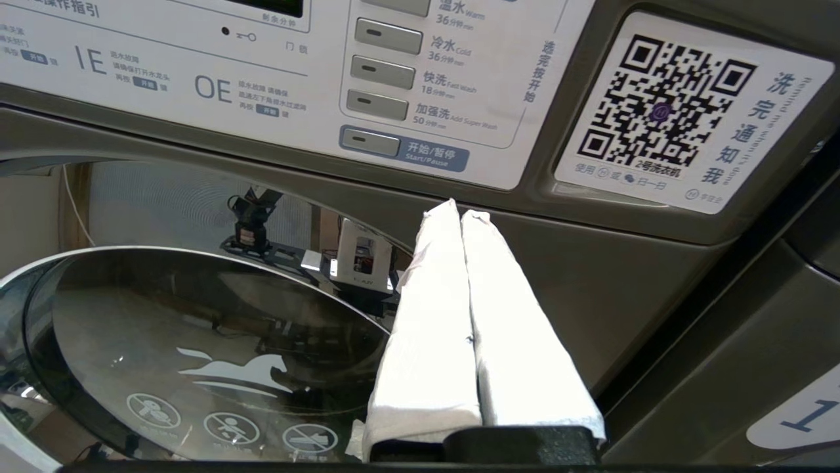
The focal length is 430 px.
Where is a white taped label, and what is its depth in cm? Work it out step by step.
Pixel: (701, 94)
Edge pixels: (671, 205), (717, 33)
Span in pixels = √((717 - 671)² + (205 - 33)²) = 178 px
True span ≈ 8.8 cm
Distance = focal length · true span / span in pixels = 430 · 8.8 / 178 = 21.3 cm
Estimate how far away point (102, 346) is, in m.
0.367
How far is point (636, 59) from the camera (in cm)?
18.8
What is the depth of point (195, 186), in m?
0.243
